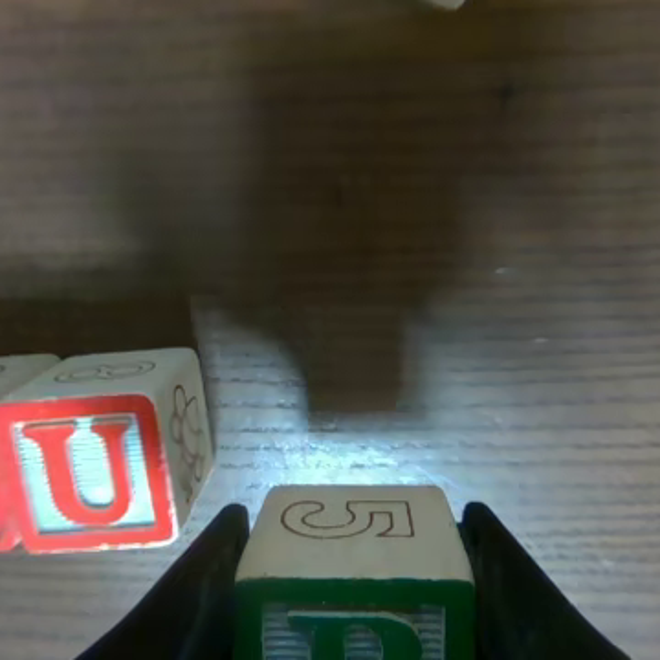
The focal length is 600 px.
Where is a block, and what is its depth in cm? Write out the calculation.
Pixel: (356, 589)
Endpoints: (237, 572), (470, 572)
Size in the image = 470 − 237 = 233 px
Actual size ≈ 2.9 cm
Distance from the camera = focal length × actual size / size in the image = 600 × 2.9 / 233 = 7.5 cm
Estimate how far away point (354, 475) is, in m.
0.14
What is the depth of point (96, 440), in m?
0.10
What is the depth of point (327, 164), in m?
0.12
